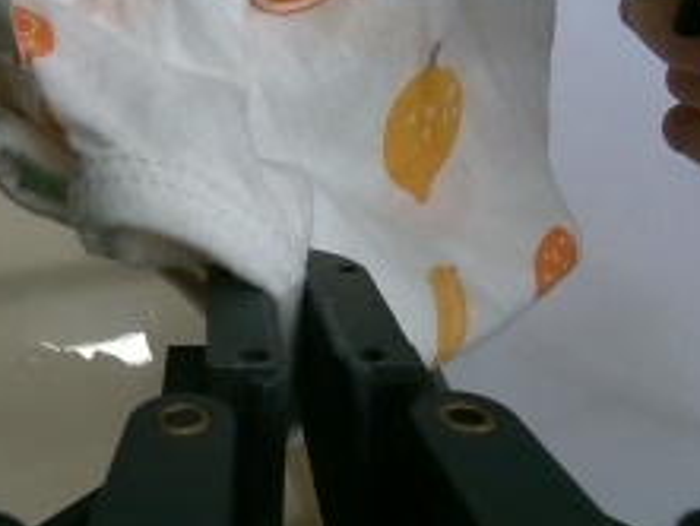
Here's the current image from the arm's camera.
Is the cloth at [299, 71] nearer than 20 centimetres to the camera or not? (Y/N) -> Y
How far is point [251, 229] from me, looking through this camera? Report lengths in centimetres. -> That's 9.8 centimetres.
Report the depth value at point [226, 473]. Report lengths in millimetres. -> The depth is 61 millimetres.
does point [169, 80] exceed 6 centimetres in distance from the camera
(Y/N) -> Y
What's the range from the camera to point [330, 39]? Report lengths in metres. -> The depth is 0.152 metres.
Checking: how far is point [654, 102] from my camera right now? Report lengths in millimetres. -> It's roughly 641 millimetres from the lens.
